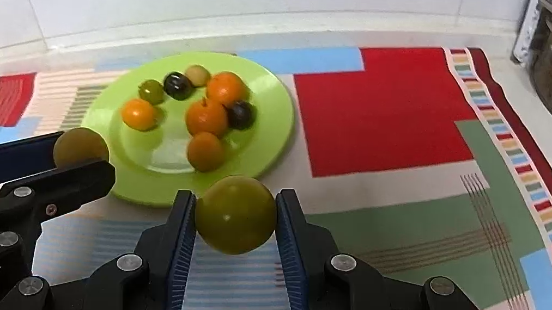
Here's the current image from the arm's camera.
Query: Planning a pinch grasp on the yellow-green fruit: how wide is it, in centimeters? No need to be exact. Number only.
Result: 3
